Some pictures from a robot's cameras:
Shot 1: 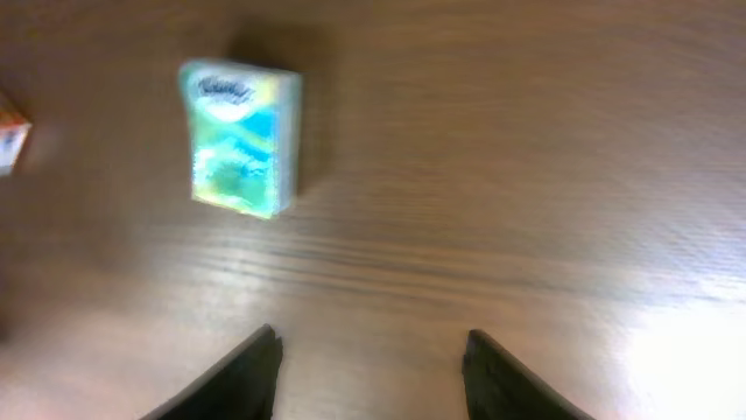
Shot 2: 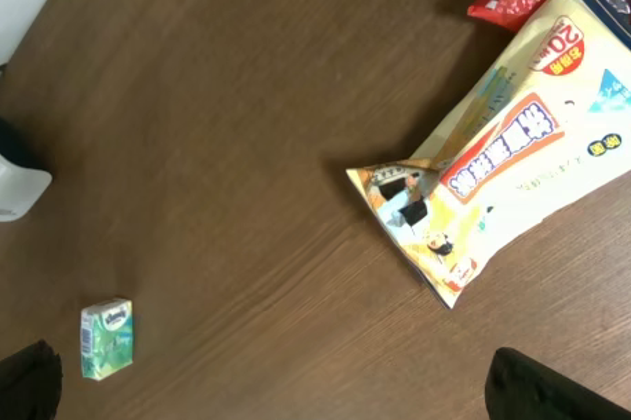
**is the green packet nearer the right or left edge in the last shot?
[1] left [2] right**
1

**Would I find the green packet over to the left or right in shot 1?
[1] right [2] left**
2

